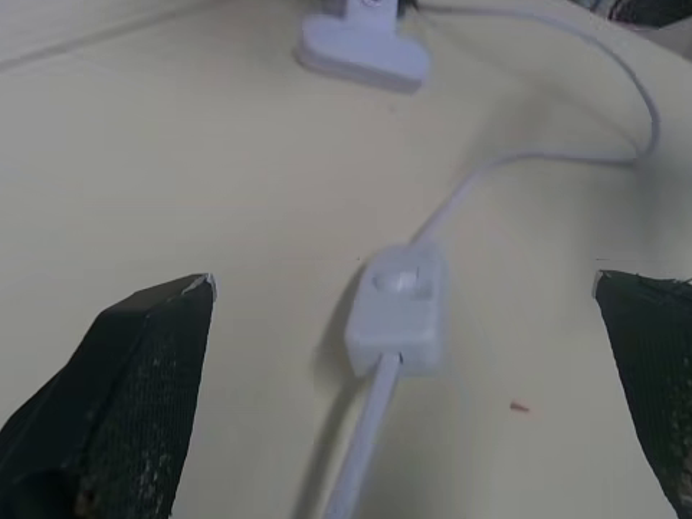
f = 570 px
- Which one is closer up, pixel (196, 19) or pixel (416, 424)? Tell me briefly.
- Pixel (416, 424).
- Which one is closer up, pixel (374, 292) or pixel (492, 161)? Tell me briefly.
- Pixel (374, 292).
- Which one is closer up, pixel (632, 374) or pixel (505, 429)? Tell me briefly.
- Pixel (632, 374).
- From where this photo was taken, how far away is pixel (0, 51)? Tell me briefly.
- That's 9.2 inches.
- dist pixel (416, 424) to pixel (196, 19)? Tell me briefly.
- Around 9.6 inches, point to point.
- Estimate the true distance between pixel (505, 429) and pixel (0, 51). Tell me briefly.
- 9.6 inches or so.
